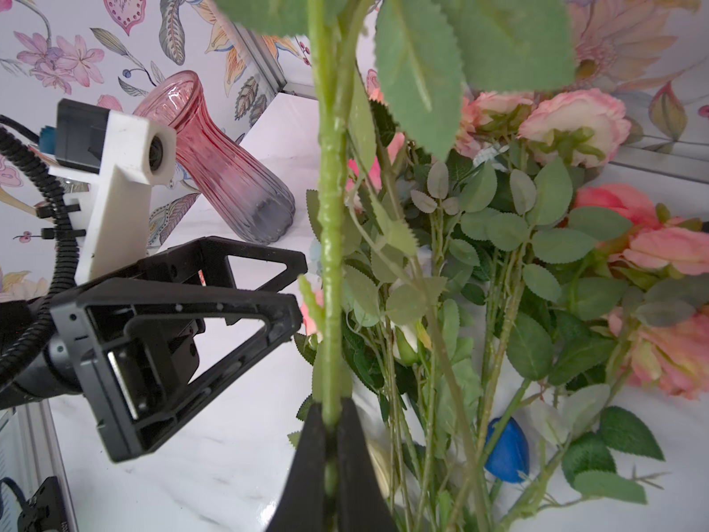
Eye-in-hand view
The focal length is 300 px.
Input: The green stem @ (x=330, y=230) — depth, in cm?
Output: About 7.4 cm.
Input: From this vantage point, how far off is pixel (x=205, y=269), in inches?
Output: Close to 8.2 in.
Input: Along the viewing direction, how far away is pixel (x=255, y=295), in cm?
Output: It's 12.8 cm away.
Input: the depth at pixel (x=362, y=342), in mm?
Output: About 295 mm.
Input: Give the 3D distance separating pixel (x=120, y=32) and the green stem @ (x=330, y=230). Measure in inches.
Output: Around 24.0 in, point to point.
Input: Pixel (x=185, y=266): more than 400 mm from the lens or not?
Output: No
